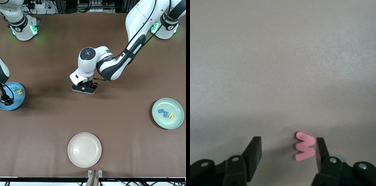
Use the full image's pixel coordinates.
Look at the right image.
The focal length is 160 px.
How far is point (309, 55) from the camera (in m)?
0.206
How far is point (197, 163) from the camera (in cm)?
10.6
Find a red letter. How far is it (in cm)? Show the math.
Location: (305, 146)
Endpoints: (304, 158), (305, 133)
Apparent span = sqrt((305 - 304)^2 + (158 - 133)^2) = 25 px
True span ≈ 3.2 cm
Distance from the camera = focal length * true span / apparent span = 160 * 3.2 / 25 = 20.5 cm
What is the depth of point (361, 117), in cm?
21.1
